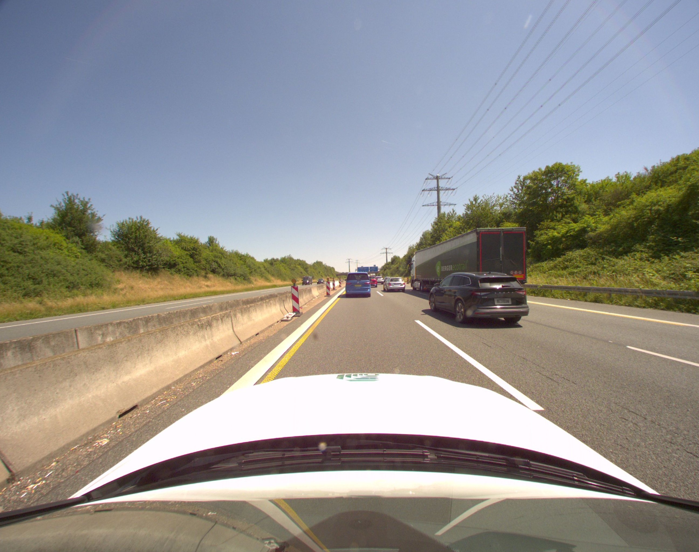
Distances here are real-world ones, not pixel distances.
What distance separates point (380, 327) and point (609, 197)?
28.4 metres

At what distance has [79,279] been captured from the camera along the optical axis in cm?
2319

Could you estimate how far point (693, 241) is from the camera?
46.0 ft

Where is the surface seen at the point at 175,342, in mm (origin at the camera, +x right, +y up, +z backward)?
(-2755, -1035, -4037)

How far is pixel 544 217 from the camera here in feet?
94.3

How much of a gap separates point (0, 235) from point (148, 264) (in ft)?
46.8

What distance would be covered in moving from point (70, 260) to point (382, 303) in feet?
96.2

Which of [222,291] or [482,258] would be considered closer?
[482,258]

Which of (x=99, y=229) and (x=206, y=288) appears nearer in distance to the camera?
(x=99, y=229)

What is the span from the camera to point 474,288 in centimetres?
757

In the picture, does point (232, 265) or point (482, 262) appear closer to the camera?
point (482, 262)

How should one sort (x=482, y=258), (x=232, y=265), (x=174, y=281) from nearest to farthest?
(x=482, y=258) < (x=174, y=281) < (x=232, y=265)

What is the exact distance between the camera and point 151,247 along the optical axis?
3679 centimetres

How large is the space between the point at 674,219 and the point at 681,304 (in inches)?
354

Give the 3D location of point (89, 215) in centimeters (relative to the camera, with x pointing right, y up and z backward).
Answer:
(-2939, 651, -2905)

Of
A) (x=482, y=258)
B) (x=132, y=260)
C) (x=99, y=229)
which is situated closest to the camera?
(x=482, y=258)

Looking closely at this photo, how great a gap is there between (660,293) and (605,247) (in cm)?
1047

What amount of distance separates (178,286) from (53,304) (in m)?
18.9

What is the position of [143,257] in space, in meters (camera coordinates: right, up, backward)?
(-27.04, 2.13, -33.46)

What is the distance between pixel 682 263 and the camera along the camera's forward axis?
12379 millimetres

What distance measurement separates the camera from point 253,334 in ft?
22.1

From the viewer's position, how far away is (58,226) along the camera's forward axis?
2674 centimetres

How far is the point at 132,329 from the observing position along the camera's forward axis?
17.8ft
